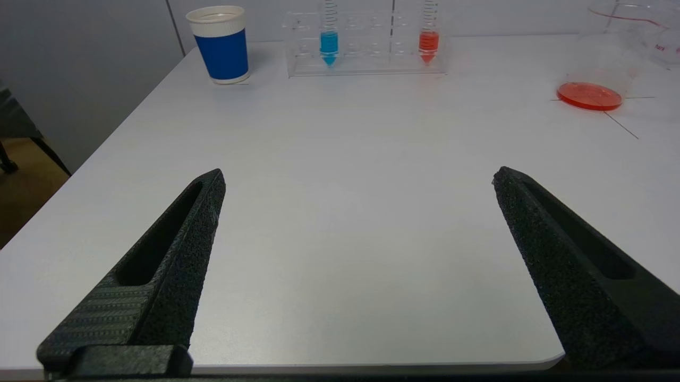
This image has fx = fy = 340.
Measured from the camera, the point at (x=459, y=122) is 41 cm away.
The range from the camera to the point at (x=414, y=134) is 39 cm.
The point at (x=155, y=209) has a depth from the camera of 32 cm.
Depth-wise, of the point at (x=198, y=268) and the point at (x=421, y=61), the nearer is the point at (x=198, y=268).
